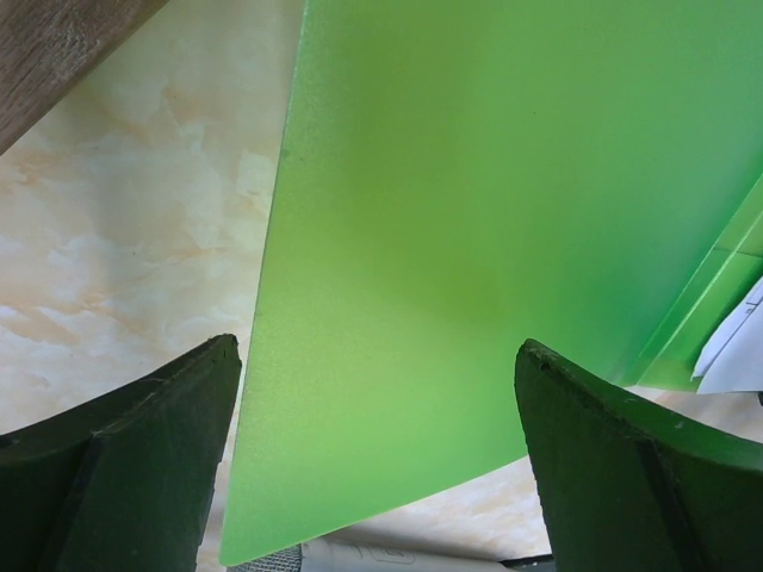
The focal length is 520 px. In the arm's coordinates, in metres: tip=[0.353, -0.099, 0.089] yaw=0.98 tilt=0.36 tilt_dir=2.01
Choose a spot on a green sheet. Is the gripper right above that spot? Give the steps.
Green sheet: at (533, 143)
Going straight down, the gripper lands at: (347, 267)
Error right in the image ~ 0.069 m
Error up in the image ~ 0.040 m
Image right, in the arm's axes = (cos(yaw), sin(yaw)) = (cos(0.98), sin(0.98)) = (0.557, 0.830)
Image up, in the arm's axes = (-sin(yaw), cos(yaw)) = (-0.830, 0.557)
Move = error right * image right + error up * image up = 0.069 * (0.557, 0.830) + 0.040 * (-0.830, 0.557) = (0.005, 0.080) m
Goal = tip + move = (0.353, -0.099) + (0.005, 0.080) = (0.358, -0.019) m
Distance to move = sqrt(0.005**2 + 0.080**2) = 0.080 m
Lined up (within 0.02 m)? 0.080 >= 0.02, so no
